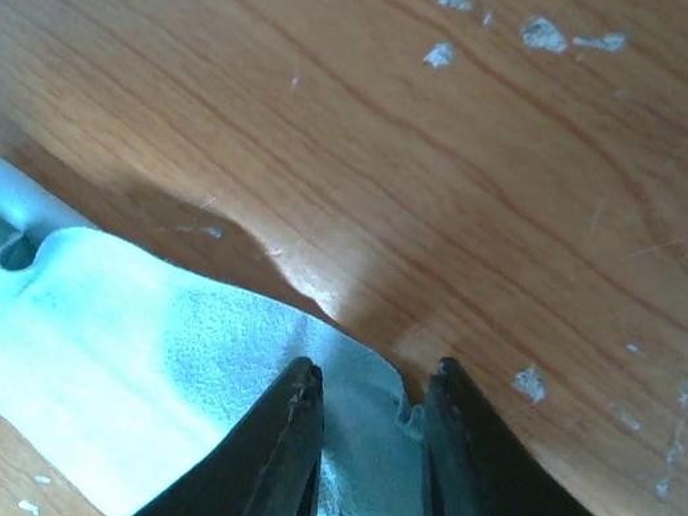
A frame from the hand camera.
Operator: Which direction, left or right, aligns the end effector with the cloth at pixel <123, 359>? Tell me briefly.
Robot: The answer is left.
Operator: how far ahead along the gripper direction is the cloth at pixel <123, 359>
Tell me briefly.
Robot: 1.3 cm from the fingertips.
